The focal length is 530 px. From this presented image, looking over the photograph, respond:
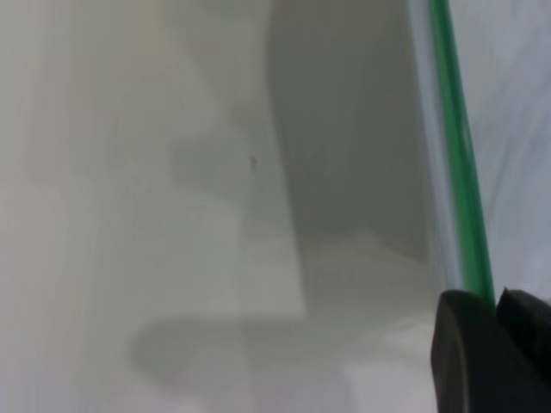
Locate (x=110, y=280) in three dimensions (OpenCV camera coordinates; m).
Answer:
(-0.077, 0.031, 0.238)

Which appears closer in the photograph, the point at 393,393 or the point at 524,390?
the point at 524,390

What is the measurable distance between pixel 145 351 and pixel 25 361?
0.05m

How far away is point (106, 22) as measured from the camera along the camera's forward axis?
0.26 metres

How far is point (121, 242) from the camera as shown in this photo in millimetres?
241

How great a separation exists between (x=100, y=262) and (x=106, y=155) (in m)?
0.05

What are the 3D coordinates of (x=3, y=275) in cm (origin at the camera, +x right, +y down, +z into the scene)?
(-12.2, 2.8, 23.3)

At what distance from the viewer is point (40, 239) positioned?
238mm

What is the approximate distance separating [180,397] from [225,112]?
5.29 inches

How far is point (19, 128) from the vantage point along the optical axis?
0.802 ft

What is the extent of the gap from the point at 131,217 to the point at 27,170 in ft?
0.17

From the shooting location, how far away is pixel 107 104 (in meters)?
0.25

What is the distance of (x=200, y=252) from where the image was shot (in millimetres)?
245

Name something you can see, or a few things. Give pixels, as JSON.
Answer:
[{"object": "green strip", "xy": [460, 172]}]

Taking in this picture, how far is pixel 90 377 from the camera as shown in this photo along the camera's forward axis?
0.758 feet

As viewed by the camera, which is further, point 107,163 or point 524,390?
point 107,163

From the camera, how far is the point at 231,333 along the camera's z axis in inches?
9.45
